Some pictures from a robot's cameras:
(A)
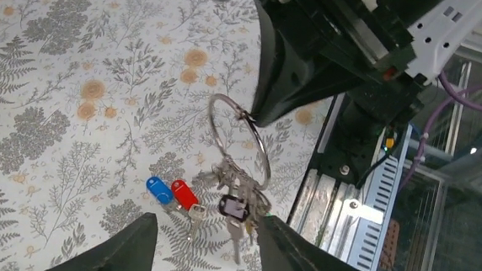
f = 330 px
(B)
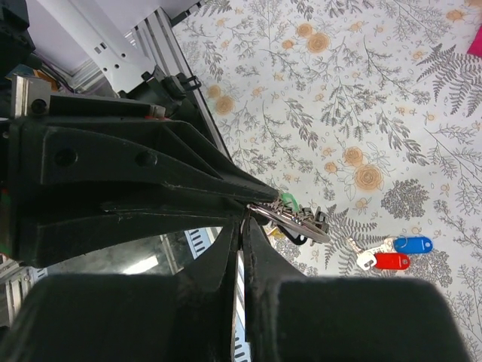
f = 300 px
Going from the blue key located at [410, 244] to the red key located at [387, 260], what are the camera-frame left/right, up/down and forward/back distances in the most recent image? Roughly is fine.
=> left 3 cm; down 2 cm; forward 0 cm
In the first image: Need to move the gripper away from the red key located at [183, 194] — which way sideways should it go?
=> right
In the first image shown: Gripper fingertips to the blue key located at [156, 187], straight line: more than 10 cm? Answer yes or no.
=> yes
